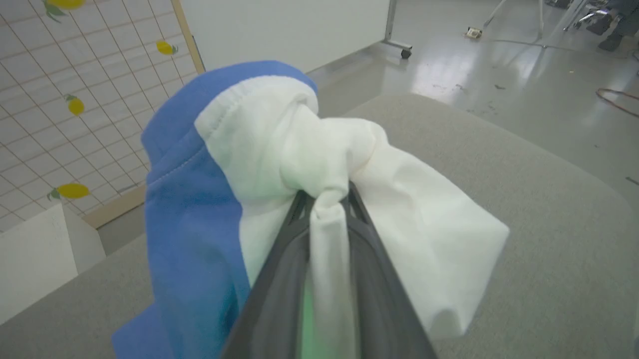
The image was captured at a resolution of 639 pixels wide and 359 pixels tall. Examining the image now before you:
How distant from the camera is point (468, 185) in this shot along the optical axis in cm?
32.9

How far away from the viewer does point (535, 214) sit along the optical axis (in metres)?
0.30

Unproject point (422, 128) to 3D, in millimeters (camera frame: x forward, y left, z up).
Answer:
(407, -173, 71)

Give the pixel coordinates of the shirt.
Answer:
(279, 165)

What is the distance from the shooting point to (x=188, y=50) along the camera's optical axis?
656 millimetres

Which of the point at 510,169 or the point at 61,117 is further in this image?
the point at 61,117

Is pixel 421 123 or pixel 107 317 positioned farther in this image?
pixel 421 123

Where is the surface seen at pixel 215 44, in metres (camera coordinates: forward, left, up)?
(0.859, 0.358, 0.445)

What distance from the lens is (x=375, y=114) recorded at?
1.414 ft

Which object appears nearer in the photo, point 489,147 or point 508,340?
point 508,340

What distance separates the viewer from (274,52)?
40.74 inches

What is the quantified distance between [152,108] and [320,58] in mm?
809

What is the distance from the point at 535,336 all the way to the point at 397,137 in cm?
28.3

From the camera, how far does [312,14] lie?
1.03m

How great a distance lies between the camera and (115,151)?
2.291 feet

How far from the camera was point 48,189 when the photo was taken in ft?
2.01

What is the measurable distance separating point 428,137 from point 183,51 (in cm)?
65.2

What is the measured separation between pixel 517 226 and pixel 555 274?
0.201ft
